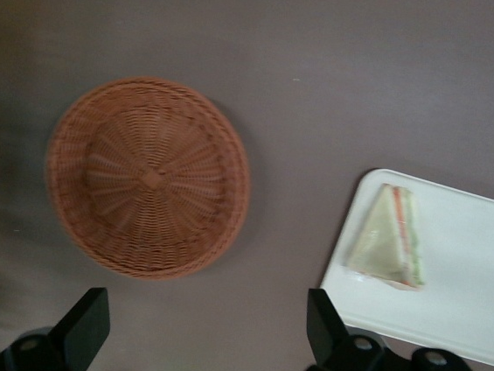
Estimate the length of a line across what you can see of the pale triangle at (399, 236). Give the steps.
Real size ≈ 12.2 cm
Edges: (380, 279), (413, 207)
Size in pixels = sqrt((413 - 380)^2 + (279 - 207)^2) = 79 px
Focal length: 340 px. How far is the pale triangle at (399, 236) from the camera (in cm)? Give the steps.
Depth = focal length * real size / size in pixels = 340 * 12.2 / 79 = 52.5 cm
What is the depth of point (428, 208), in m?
0.52
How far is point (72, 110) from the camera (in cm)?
46.1
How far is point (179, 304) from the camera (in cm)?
58.1
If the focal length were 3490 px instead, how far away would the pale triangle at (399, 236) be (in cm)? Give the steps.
Depth = focal length * real size / size in pixels = 3490 * 12.2 / 79 = 539.0 cm
